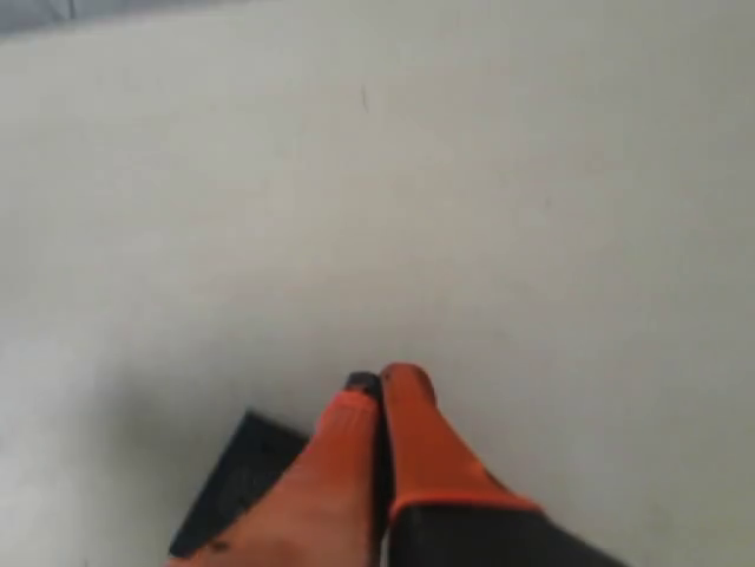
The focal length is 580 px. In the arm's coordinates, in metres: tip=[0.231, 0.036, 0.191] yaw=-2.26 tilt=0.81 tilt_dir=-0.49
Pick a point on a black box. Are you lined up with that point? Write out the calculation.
Black box: pixel (242, 478)
Where the gripper would land if lowered vertically: (448, 488)
Gap right in the picture ≈ -0.109 m
Gap up in the picture ≈ 0.003 m
Picture right, in the arm's axes = (cos(yaw), sin(yaw)) = (cos(-2.26), sin(-2.26)) = (-0.636, -0.772)
Picture up, in the arm's axes = (-sin(yaw), cos(yaw)) = (0.772, -0.636)
Move = gap right × picture right + gap up × picture up = -0.109 × (-0.636, -0.772) + 0.003 × (0.772, -0.636) = (0.072, 0.082) m
Goal = tip + move = (0.231, 0.036) + (0.072, 0.082) = (0.303, 0.118) m
Length of the move = √(0.072² + 0.082²) = 0.109 m
Lined up (within 0.02 m)? 0.109 ≥ 0.02, so no
